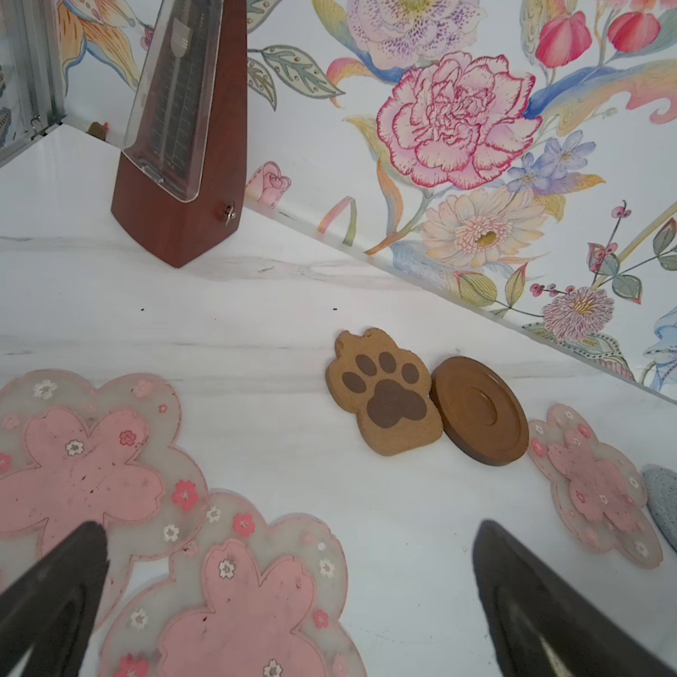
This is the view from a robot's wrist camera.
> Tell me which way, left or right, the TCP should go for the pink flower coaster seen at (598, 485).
Right, no doubt.
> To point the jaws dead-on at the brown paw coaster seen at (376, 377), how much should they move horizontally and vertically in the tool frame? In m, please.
The gripper should go 0.087 meters to the right and 0.115 meters down.
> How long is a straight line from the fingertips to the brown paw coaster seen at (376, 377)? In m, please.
Something like 0.285 meters.
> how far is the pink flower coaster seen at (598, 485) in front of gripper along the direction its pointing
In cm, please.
21.7 centimeters in the pointing direction.
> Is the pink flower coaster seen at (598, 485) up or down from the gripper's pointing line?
Move the gripper down.
